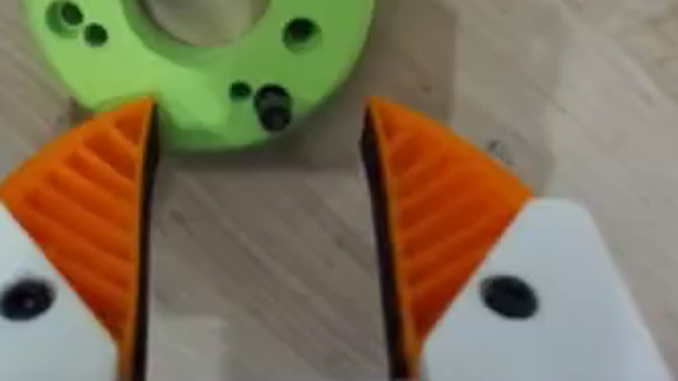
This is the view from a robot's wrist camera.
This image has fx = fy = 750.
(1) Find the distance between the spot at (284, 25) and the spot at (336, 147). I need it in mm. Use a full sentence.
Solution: The spot at (284, 25) and the spot at (336, 147) sit about 49 mm from each other.
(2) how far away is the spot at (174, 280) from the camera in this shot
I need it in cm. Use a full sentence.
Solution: From the lens, the spot at (174, 280) is about 24 cm away.
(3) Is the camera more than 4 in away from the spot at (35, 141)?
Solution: yes
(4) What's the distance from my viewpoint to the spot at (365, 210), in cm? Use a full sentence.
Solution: In camera coordinates, the spot at (365, 210) has a depth of 23 cm.
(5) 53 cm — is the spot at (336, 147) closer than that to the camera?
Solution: yes
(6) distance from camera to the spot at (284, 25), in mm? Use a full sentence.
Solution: The camera is separated from the spot at (284, 25) by 184 mm.
